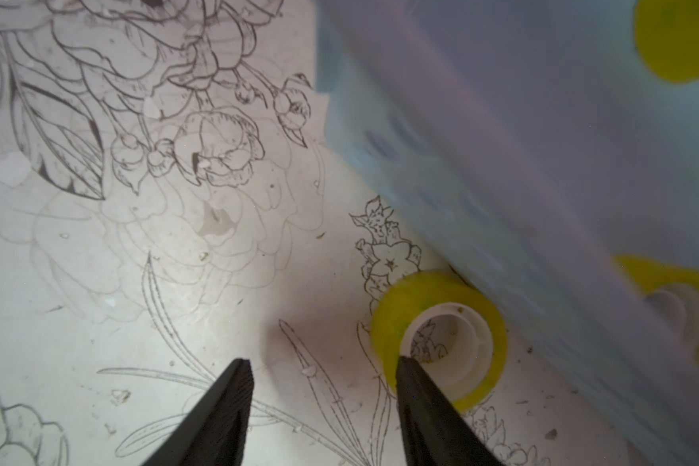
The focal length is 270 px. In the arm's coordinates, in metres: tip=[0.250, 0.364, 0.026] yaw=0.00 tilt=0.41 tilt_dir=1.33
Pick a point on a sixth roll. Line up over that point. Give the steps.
Sixth roll: at (414, 291)
Going straight down, the gripper lands at: (321, 350)
Gap right in the picture ≈ 0.036 m
Gap up in the picture ≈ 0.025 m
Picture right, in the arm's axes = (cos(yaw), sin(yaw)) = (cos(0.00), sin(0.00)) = (1.000, 0.000)
Picture up, in the arm's axes = (-sin(yaw), cos(yaw)) = (0.000, 1.000)
Move = gap right · picture right + gap up · picture up = 0.036 · (1.000, 0.000) + 0.025 · (0.000, 1.000) = (0.036, 0.025) m
New position = tip + move = (0.250, 0.364) + (0.036, 0.025) = (0.286, 0.389) m
Length of the move = √(0.036² + 0.025²) = 0.044 m
Lined up before moving (within 0.02 m)? 0.044 ≥ 0.02, so no
